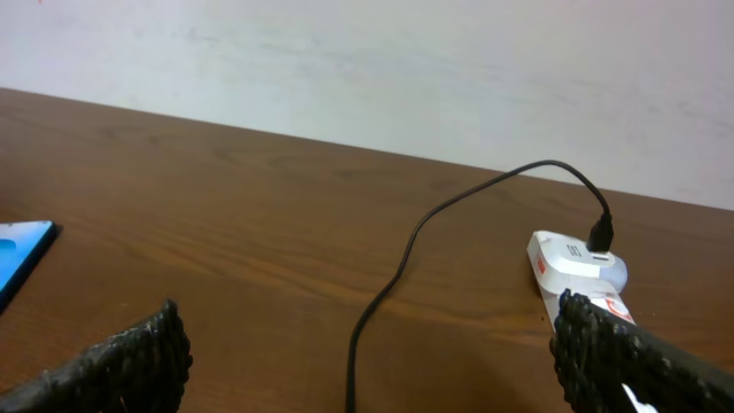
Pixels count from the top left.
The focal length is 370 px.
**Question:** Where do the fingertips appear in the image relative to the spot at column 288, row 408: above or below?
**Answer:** Above.

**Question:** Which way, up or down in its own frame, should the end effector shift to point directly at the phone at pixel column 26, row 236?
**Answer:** Down.

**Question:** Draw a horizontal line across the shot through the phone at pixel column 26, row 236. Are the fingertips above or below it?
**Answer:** Below.

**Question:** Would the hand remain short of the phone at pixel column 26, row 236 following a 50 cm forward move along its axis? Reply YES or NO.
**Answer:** NO.

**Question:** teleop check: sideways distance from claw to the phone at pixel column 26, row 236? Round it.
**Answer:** Left by 0.32 m.

